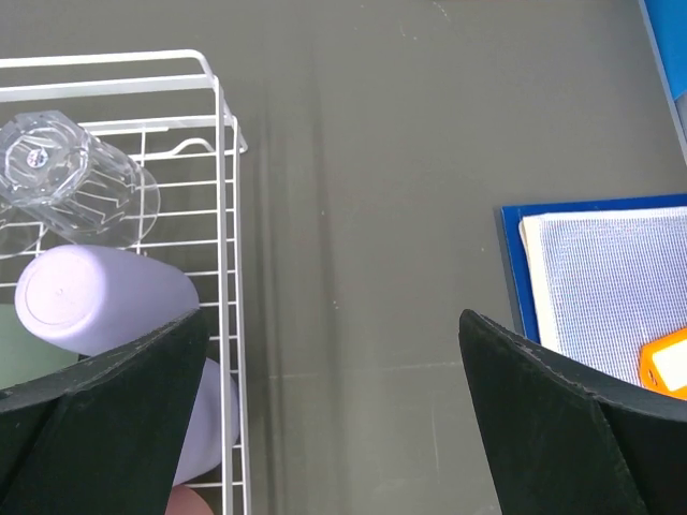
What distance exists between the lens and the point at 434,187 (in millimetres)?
395

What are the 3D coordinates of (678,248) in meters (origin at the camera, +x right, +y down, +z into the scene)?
(0.298, -0.011, 0.369)

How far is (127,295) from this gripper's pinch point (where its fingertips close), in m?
0.153

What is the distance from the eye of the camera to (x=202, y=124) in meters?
0.387

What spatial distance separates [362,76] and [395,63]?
1.45 inches

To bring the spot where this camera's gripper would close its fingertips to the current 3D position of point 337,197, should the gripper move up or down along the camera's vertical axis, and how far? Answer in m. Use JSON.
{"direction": "up", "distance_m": 0.079}

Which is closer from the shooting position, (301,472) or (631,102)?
(301,472)

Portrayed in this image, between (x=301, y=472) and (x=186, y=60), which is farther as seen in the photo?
(x=186, y=60)

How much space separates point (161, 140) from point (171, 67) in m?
0.082

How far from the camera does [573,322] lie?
0.353m

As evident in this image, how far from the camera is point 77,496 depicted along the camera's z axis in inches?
2.96

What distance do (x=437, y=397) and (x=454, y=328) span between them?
0.060 metres

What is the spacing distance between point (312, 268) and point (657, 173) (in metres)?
0.337

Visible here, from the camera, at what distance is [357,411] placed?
35.2cm

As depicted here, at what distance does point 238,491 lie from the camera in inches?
13.19

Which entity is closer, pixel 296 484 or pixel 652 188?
pixel 296 484

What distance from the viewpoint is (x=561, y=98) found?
41.3 centimetres

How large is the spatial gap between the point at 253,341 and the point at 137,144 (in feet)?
0.745

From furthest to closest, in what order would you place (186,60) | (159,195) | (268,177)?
(186,60)
(268,177)
(159,195)

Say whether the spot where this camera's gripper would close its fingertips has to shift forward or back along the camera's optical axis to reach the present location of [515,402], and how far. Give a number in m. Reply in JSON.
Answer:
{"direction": "back", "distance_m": 0.046}

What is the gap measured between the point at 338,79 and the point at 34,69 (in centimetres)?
31.7

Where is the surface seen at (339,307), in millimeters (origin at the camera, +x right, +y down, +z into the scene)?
(-3, 41, 372)

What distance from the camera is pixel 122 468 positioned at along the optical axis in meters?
0.090

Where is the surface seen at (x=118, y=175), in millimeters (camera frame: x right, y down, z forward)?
(-164, -63, 305)

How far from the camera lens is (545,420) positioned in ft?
0.288

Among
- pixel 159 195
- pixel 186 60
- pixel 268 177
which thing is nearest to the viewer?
pixel 159 195

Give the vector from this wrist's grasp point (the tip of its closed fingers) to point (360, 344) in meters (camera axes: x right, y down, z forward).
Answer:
(0.018, 0.052, 0.215)
